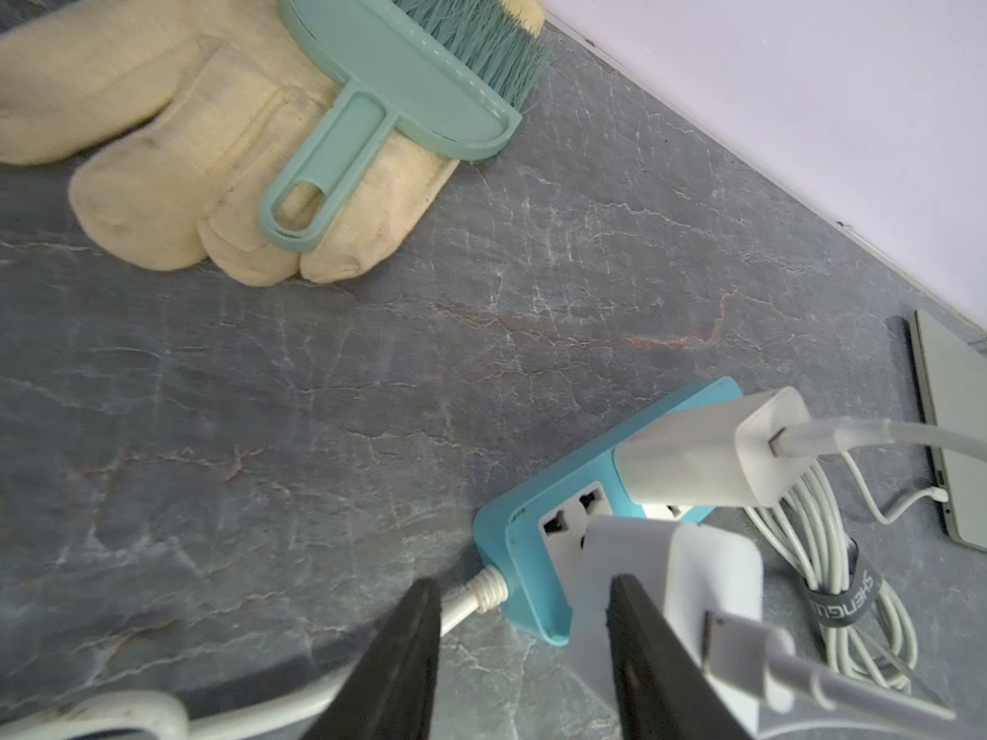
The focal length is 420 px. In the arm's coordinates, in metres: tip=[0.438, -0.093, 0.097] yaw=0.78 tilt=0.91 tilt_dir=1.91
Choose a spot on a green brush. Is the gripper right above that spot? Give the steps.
Green brush: pixel (435, 68)
Going straight down, the gripper lands at: (417, 566)
Gap right in the picture ≈ -0.013 m, after correcting for the viewing angle (in raw pixels, the point is right of the landing spot)
Gap up in the picture ≈ 0.213 m
Picture right, in the arm's axes = (cos(yaw), sin(yaw)) = (cos(0.78), sin(0.78)) = (0.711, 0.703)
Picture up, in the arm's axes = (-sin(yaw), cos(yaw)) = (-0.703, 0.711)
Move = gap right · picture right + gap up · picture up = -0.013 · (0.711, 0.703) + 0.213 · (-0.703, 0.711) = (-0.159, 0.142) m
Target = tip + move = (0.438, -0.093) + (-0.159, 0.142) = (0.279, 0.049) m
Length of the move = √((-0.159)² + 0.142²) = 0.213 m
Lined up (within 0.02 m)? 0.213 ≥ 0.02, so no
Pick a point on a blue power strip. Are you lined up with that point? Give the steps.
Blue power strip: pixel (509, 541)
Going straight down, the gripper lands at: (417, 566)
Gap right in the picture ≈ 0.025 m
Gap up in the picture ≈ 0.010 m
Picture right, in the arm's axes = (cos(yaw), sin(yaw)) = (cos(0.78), sin(0.78)) = (0.711, 0.703)
Picture up, in the arm's axes = (-sin(yaw), cos(yaw)) = (-0.703, 0.711)
Move = gap right · picture right + gap up · picture up = 0.025 · (0.711, 0.703) + 0.010 · (-0.703, 0.711) = (0.011, 0.025) m
Target = tip + move = (0.438, -0.093) + (0.011, 0.025) = (0.449, -0.068) m
Length of the move = √(0.011² + 0.025²) = 0.027 m
Lined up (within 0.02 m)? 0.027 ≥ 0.02, so no
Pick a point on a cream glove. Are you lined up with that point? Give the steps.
Cream glove: pixel (49, 88)
Going straight down, the gripper lands at: (417, 566)
Gap right in the picture ≈ -0.136 m
Gap up in the picture ≈ 0.140 m
Picture right, in the arm's axes = (cos(yaw), sin(yaw)) = (cos(0.78), sin(0.78)) = (0.711, 0.703)
Picture up, in the arm's axes = (-sin(yaw), cos(yaw)) = (-0.703, 0.711)
Move = gap right · picture right + gap up · picture up = -0.136 · (0.711, 0.703) + 0.140 · (-0.703, 0.711) = (-0.195, 0.004) m
Target = tip + move = (0.438, -0.093) + (-0.195, 0.004) = (0.243, -0.089) m
Length of the move = √((-0.195)² + 0.004²) = 0.195 m
Lined up (within 0.02 m)? 0.195 ≥ 0.02, so no
